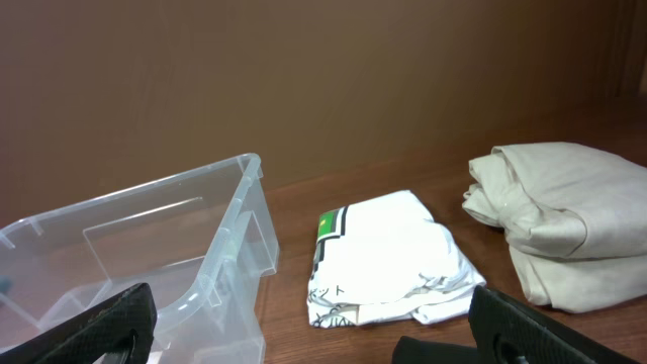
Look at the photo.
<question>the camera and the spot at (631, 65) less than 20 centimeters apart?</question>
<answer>No</answer>
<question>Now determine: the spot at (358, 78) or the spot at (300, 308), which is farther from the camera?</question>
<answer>The spot at (358, 78) lies farther out.</answer>
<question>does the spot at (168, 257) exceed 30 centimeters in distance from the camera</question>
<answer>Yes</answer>
